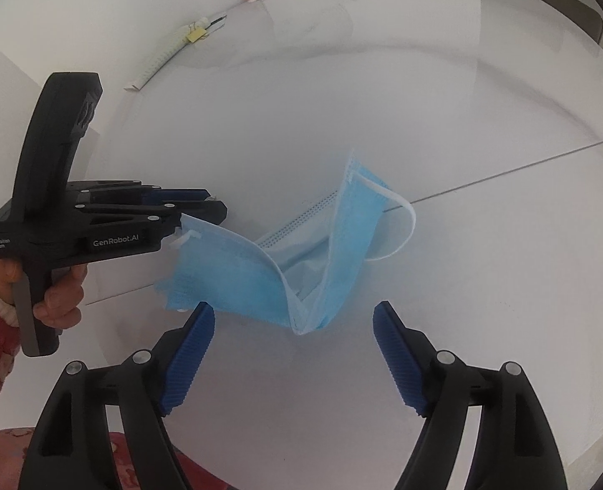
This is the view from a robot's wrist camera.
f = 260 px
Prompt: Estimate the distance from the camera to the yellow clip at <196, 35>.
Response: 0.426 metres

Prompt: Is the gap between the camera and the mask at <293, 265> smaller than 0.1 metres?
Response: No

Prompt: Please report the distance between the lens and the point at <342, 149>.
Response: 0.201 metres

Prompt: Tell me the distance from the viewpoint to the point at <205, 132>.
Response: 0.270 metres

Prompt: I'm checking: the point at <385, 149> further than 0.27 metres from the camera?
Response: No

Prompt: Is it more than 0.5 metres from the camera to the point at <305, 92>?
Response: No

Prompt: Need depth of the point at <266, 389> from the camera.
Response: 0.160 metres

